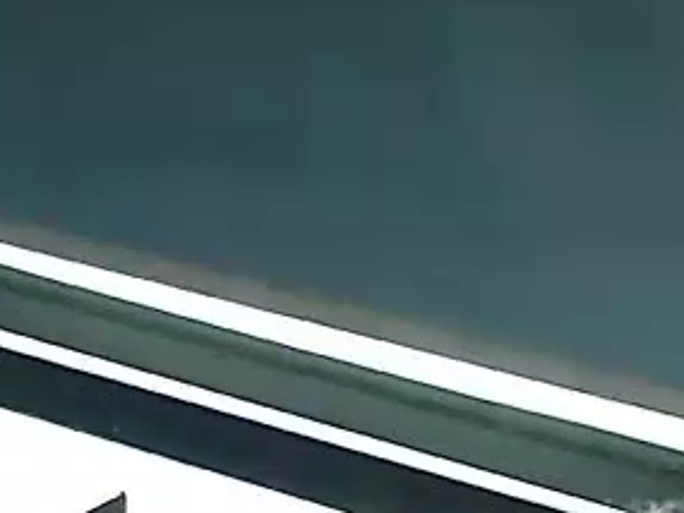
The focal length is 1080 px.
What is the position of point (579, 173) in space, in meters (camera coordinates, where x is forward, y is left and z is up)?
(0.762, -0.156, 0.054)

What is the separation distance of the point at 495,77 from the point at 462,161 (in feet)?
0.23

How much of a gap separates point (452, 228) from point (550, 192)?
0.228 ft

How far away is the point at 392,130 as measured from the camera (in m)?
0.77

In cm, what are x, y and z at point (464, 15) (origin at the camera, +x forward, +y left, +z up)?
(80.6, -8.4, 16.9)

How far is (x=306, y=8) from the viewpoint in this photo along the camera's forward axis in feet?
2.64

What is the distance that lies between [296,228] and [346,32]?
0.15 m

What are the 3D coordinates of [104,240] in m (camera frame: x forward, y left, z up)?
(0.732, 0.162, 0.012)

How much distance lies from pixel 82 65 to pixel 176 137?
0.300 feet

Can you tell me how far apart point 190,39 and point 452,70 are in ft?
0.61

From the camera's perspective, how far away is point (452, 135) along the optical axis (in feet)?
2.52

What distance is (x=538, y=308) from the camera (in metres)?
0.73

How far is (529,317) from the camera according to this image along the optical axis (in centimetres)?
72.6

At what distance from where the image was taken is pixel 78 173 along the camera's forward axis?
2.452ft

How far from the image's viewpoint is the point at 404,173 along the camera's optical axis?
758 mm

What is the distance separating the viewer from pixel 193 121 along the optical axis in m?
0.77

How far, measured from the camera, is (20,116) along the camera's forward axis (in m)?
0.76

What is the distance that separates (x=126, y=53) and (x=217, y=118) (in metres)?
0.09
